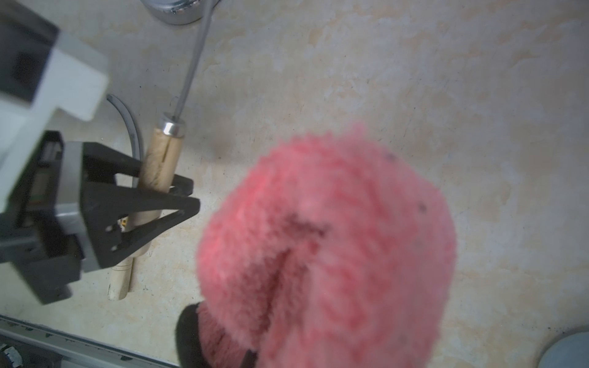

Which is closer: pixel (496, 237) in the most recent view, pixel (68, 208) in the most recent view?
pixel (68, 208) in the most recent view
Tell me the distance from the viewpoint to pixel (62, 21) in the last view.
about 12.8 in
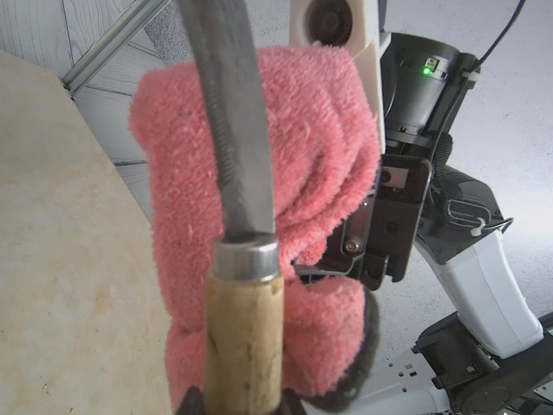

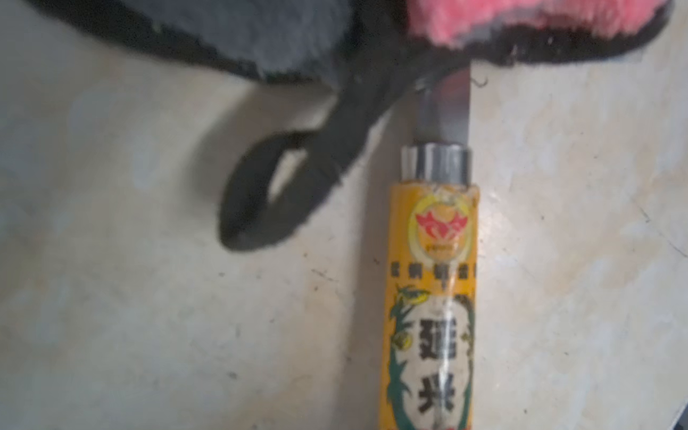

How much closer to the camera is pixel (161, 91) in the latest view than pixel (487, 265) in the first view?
5.2 in
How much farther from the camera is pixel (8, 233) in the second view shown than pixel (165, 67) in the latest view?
8.9 in
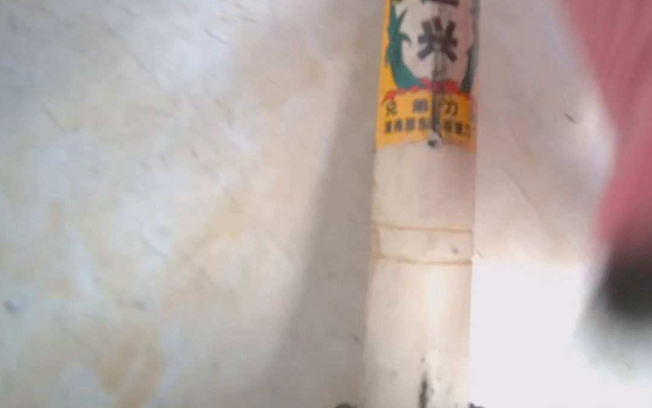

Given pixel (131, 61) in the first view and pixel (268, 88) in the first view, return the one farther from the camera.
pixel (131, 61) in the first view
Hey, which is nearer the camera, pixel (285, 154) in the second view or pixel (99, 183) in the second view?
pixel (285, 154) in the second view
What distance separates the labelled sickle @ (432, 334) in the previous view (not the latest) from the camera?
about 2.8 in
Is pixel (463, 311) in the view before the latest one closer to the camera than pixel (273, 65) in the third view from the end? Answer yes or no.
yes
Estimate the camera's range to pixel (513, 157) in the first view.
about 8.0 in
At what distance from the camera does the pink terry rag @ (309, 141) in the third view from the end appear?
about 3.7 in
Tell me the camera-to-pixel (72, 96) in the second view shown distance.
about 24.5 in
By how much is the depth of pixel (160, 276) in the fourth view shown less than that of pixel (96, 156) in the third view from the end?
18.6 in
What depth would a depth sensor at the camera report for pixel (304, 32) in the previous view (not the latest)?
about 2.9 in
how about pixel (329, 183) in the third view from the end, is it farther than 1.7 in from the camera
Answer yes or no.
yes
